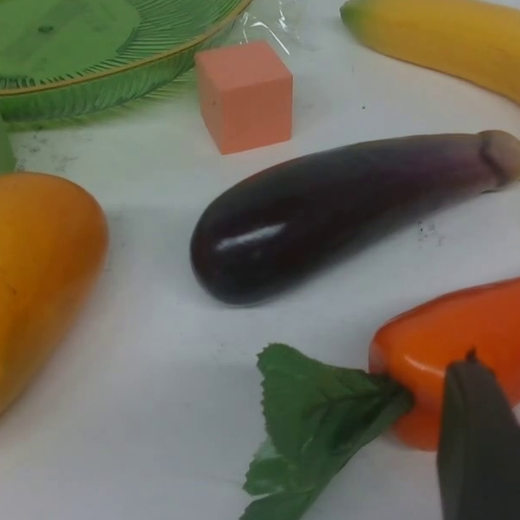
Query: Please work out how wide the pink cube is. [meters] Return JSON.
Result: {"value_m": 0.04}
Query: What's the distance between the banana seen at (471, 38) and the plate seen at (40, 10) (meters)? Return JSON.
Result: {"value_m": 0.25}
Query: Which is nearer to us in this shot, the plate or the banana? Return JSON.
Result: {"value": "banana"}
